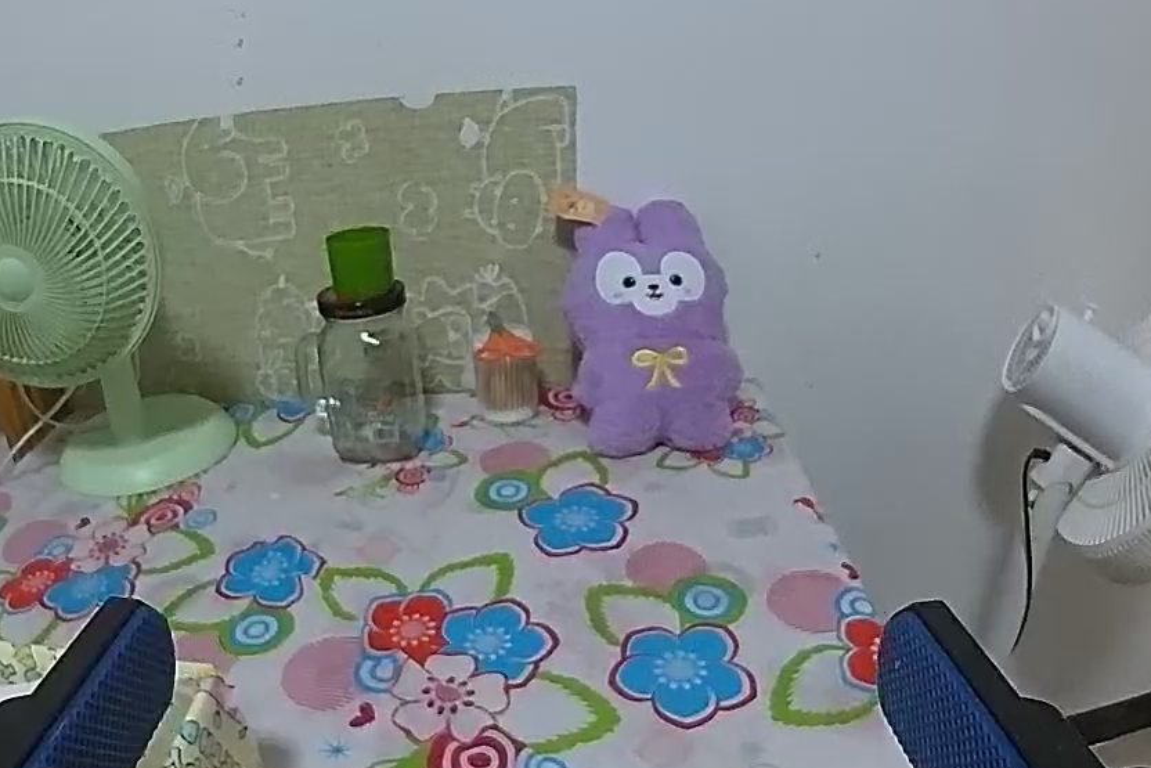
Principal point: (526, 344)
Q: Provide the 3D position vector of the purple plush bunny in the camera's frame, axes x right, y down, z forward, in cm.
A: 9.7, -5.3, 69.2
